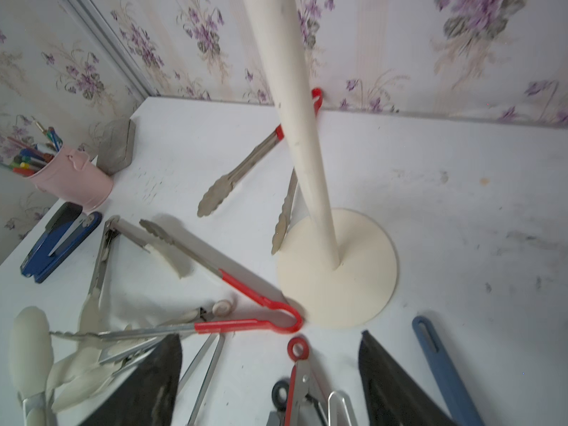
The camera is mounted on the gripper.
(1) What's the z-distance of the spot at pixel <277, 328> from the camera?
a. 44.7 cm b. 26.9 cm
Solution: b
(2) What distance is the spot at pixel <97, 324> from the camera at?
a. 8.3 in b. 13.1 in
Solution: b
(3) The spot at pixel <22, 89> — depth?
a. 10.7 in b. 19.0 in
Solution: b
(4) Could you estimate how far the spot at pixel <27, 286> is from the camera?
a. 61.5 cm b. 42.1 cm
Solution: b
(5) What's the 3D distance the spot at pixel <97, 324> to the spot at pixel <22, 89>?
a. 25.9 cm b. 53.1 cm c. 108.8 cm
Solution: b
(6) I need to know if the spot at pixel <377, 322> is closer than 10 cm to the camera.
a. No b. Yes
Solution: a
